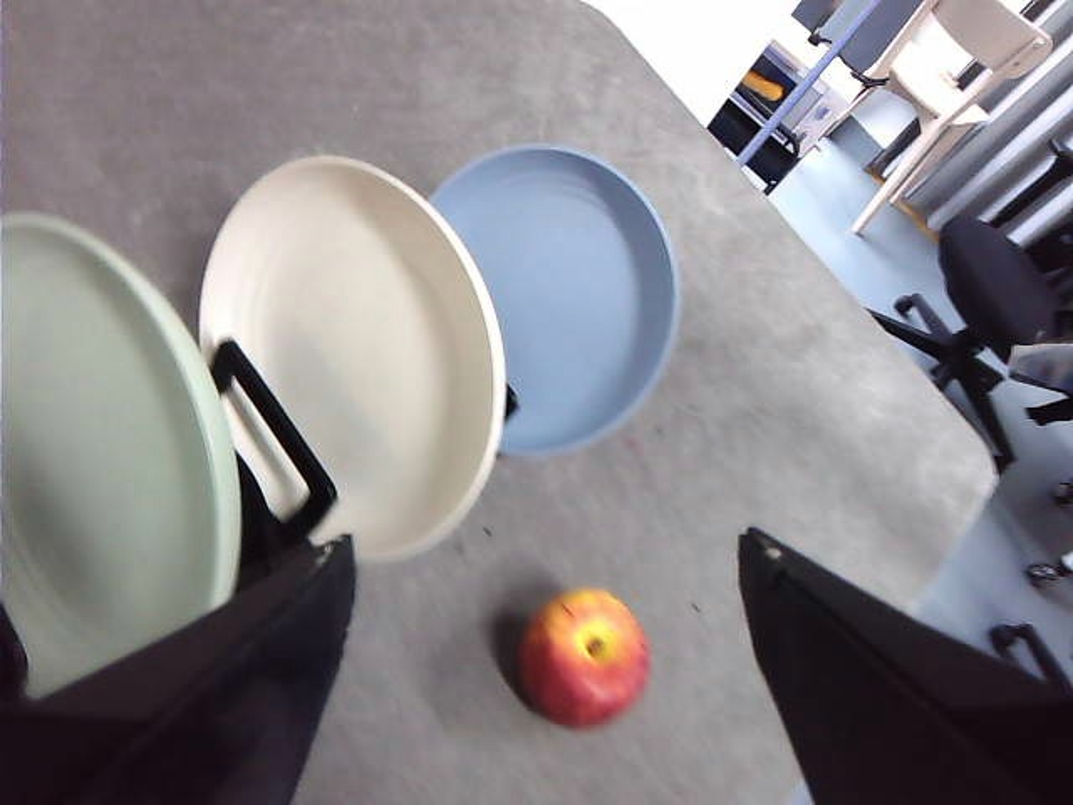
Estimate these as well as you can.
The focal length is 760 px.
Input: I'm about to grab the apple. How wide is it? A rough figure will do.
Output: 8 centimeters
Input: Which is closer to the camera if you compare the apple and the green plate?
Output: The green plate
